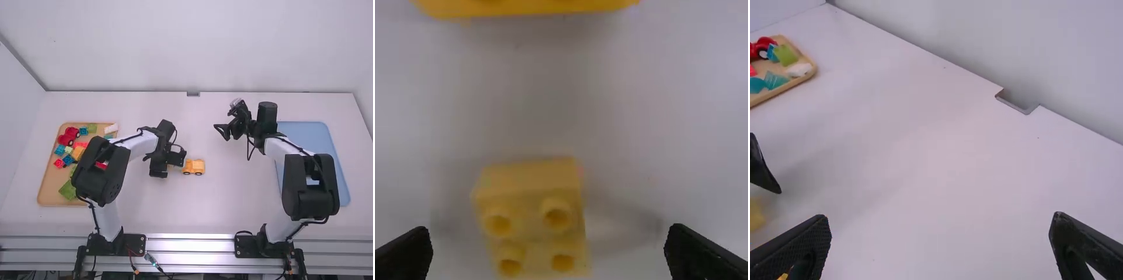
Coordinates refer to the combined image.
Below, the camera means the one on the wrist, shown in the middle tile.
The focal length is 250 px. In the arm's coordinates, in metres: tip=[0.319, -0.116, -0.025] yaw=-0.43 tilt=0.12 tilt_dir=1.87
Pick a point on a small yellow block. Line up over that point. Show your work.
Small yellow block: pixel (533, 217)
Going straight down, the gripper lands at: (549, 239)
Error right in the picture ≈ -0.004 m
Error up in the picture ≈ 0.022 m
Picture right, in the arm's axes = (cos(yaw), sin(yaw)) = (cos(-0.43), sin(-0.43)) = (0.909, -0.417)
Picture up, in the arm's axes = (-sin(yaw), cos(yaw)) = (0.417, 0.909)
Move = error right · picture right + error up · picture up = -0.004 · (0.909, -0.417) + 0.022 · (0.417, 0.909) = (0.006, 0.022) m
New position = tip + move = (0.319, -0.116) + (0.006, 0.022) = (0.325, -0.094) m
Distance to move = √(0.006² + 0.022²) = 0.023 m
Already lined up (within 0.02 m)? 0.023 ≥ 0.02, so no
